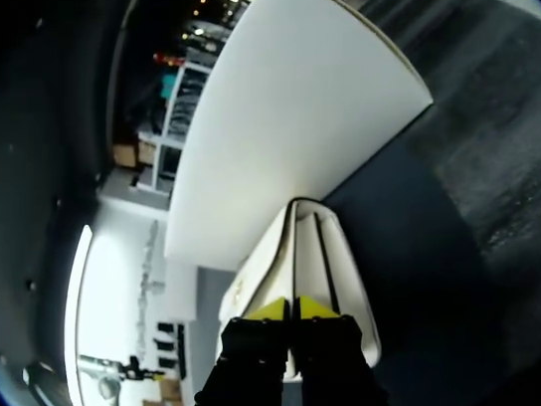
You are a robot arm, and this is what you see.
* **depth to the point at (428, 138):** 0.4 feet
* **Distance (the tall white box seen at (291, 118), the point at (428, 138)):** 0.3 feet
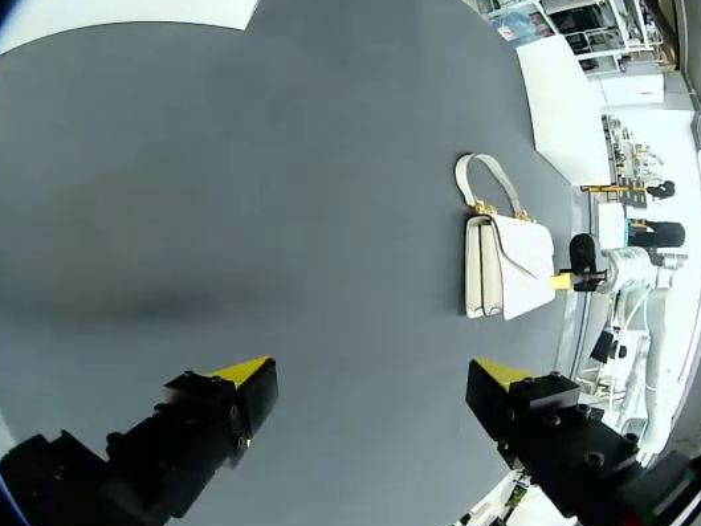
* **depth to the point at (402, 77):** 0.9 feet
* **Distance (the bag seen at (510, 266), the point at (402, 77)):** 0.9 feet
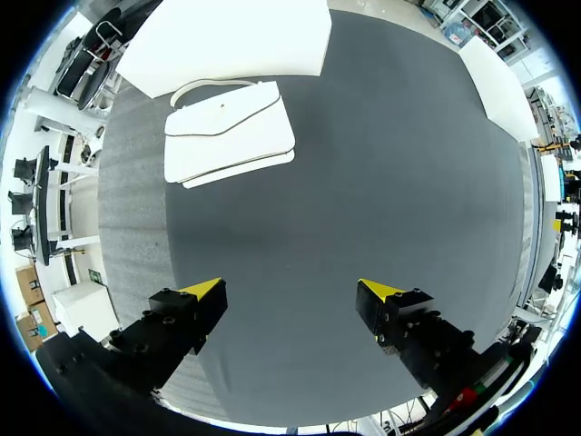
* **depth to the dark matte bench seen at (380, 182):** 1.0 feet
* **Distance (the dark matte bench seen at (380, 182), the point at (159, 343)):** 1.2 feet
